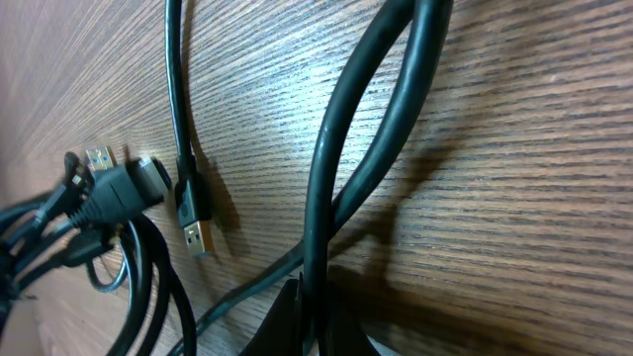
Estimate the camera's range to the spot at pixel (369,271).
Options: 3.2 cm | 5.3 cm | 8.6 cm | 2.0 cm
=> 8.6 cm
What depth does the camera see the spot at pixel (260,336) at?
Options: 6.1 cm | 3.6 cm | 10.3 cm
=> 6.1 cm
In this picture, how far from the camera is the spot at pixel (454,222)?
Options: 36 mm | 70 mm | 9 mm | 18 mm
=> 70 mm
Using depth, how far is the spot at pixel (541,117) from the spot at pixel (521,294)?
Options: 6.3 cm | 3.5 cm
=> 3.5 cm
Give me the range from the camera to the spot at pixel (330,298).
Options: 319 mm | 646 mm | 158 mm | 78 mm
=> 78 mm
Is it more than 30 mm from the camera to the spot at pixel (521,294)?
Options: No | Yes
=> Yes
